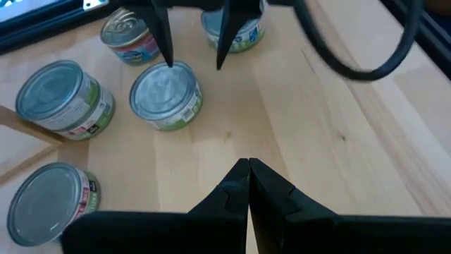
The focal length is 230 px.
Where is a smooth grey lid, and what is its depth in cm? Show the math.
Position in the image: (49, 89)
Edges: (18, 114), (79, 66)
Size in the image = √((79 - 18)² + (114 - 66)²) = 78 px
Actual size ≈ 8.5 cm
Distance from the camera = focal length · actual size / size in the image = 230 · 8.5 / 78 = 25.1 cm
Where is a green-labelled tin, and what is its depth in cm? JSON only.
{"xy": [251, 32], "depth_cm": 28.8}
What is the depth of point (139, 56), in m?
0.33
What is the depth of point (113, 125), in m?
0.30
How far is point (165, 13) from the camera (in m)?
0.22
